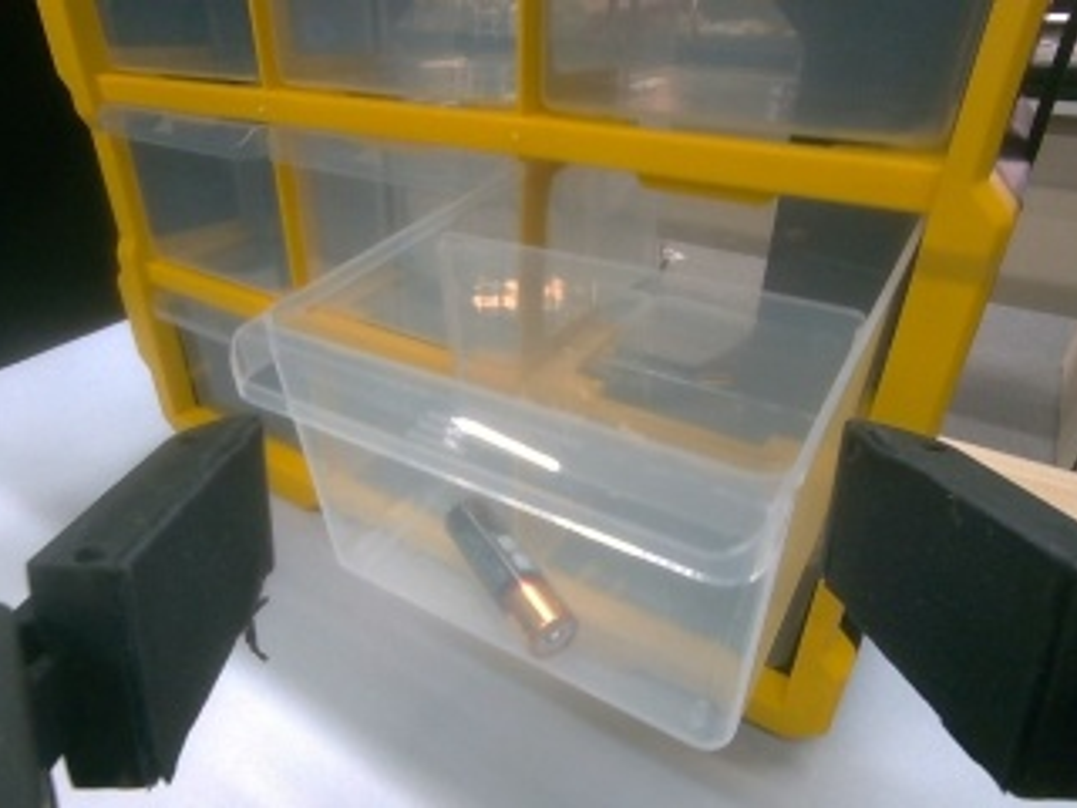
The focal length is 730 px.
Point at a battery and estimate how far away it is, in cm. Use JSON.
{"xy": [513, 577], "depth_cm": 16.2}
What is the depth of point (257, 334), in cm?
15.8
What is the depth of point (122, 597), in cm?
6.4
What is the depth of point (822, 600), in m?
0.241
